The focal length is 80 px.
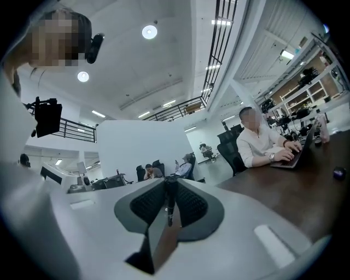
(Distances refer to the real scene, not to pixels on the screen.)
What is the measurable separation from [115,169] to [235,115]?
24.500ft

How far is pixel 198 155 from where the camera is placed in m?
4.572

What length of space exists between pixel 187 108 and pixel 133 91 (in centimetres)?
373.8

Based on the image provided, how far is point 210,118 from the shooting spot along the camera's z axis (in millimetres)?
4945

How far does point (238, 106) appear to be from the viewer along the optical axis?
12.778 feet

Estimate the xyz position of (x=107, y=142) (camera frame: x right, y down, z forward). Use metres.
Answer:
(-2.823, 0.217, 2.975)

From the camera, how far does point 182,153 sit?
8.109 ft

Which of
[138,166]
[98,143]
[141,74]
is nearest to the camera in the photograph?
[138,166]

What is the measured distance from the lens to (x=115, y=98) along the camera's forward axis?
175.78 inches

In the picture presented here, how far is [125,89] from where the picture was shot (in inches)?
170.02

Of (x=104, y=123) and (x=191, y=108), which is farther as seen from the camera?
(x=191, y=108)

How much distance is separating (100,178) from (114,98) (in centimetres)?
522.7

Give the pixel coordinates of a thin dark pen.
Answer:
(171, 201)

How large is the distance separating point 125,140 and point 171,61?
4738 mm

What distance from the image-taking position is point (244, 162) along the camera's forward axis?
1.917ft

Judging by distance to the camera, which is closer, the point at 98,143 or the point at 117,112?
the point at 98,143

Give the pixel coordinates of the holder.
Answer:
(160, 243)

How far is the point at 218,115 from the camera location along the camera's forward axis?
16.229 feet

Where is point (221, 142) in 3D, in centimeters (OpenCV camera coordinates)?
(72.2, 7.6, 114.0)
